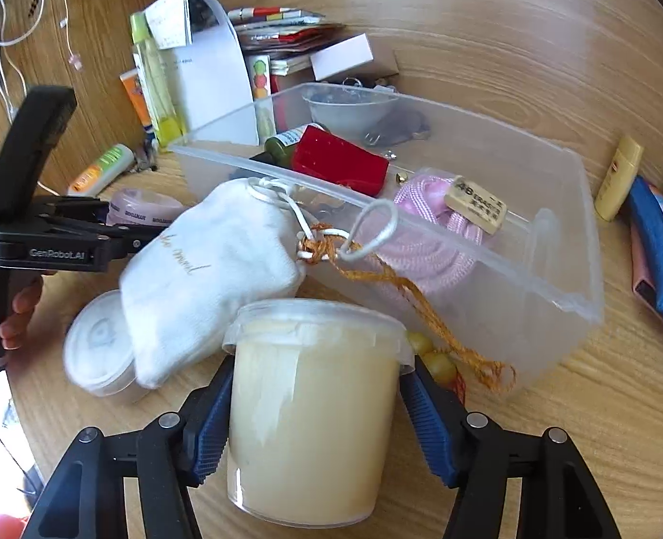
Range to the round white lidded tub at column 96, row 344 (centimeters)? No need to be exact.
12 cm
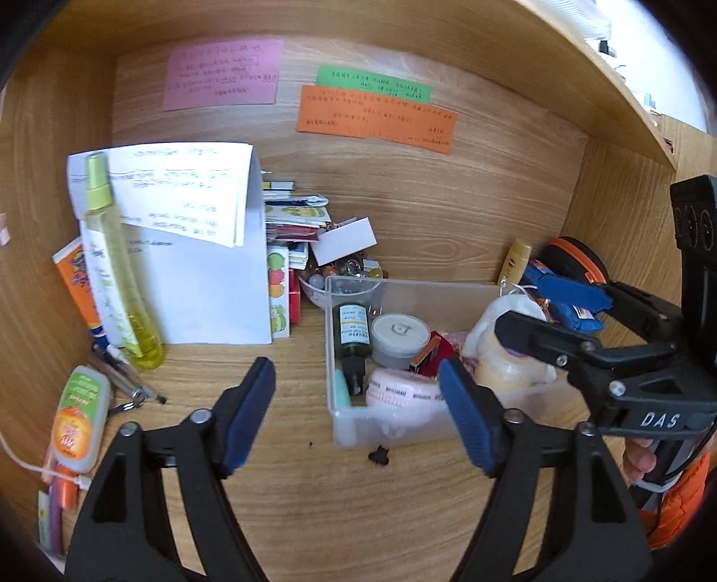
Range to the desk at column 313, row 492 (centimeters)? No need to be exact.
17 cm
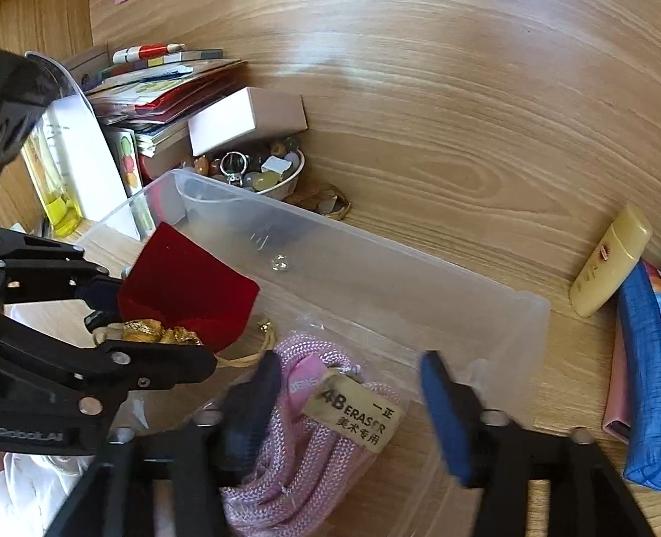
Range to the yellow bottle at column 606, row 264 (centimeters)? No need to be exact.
17 cm
